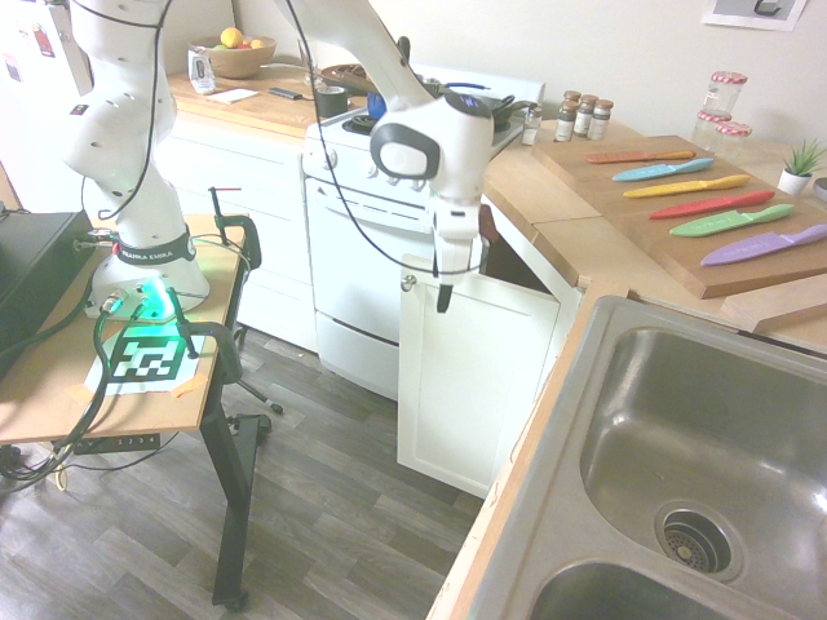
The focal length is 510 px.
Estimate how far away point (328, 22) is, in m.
0.660
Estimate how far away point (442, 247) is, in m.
0.768
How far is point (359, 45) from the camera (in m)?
0.751
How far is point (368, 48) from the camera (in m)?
0.758
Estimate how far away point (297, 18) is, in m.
0.653
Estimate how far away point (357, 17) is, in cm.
68.2
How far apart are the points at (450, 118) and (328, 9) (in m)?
0.204
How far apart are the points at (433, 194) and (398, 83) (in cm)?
18.4
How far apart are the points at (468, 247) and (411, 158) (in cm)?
15.5
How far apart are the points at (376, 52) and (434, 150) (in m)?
0.187
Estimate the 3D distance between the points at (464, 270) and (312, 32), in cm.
38.9
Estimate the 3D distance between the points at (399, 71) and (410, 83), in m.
0.024
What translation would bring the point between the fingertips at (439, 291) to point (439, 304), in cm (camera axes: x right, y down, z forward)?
-0.2, 2.4, -4.4
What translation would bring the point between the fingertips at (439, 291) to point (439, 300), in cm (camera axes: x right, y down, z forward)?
-0.3, 1.8, -5.2
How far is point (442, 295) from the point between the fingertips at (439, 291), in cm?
6.4
